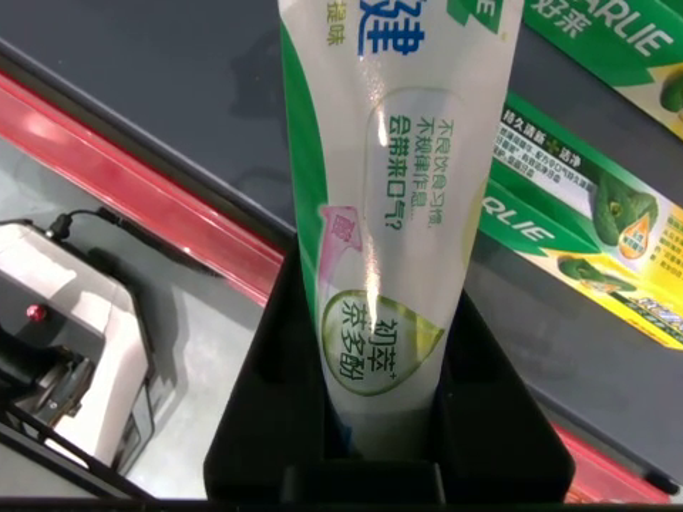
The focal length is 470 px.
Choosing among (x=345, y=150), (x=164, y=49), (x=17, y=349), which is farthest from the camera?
(x=17, y=349)

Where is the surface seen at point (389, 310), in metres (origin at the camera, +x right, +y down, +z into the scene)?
(0.007, 0.008, 0.069)

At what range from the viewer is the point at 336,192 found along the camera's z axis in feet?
0.216

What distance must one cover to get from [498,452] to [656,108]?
0.658ft

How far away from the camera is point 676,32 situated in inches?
6.81

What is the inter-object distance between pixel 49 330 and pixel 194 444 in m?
0.395

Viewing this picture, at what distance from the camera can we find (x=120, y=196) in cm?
19.8

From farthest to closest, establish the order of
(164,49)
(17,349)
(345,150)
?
1. (17,349)
2. (164,49)
3. (345,150)

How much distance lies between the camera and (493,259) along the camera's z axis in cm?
20.0

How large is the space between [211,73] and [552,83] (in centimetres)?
14.8

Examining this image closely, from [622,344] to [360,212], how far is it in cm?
18.9

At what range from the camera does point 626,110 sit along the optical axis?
0.211 metres

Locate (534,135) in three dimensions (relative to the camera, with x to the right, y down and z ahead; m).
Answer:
(0.068, -0.042, 0.165)

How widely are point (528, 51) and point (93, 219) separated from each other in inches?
38.84

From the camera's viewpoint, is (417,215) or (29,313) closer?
(417,215)

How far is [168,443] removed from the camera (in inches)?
39.47

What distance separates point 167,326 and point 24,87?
2.878ft

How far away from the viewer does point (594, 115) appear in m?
0.209

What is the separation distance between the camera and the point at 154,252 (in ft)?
3.297

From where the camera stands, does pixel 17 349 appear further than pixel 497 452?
Yes

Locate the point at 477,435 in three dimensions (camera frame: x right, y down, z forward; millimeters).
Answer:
(21, 27, 71)

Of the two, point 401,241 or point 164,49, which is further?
point 164,49

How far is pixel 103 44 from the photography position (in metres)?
0.182
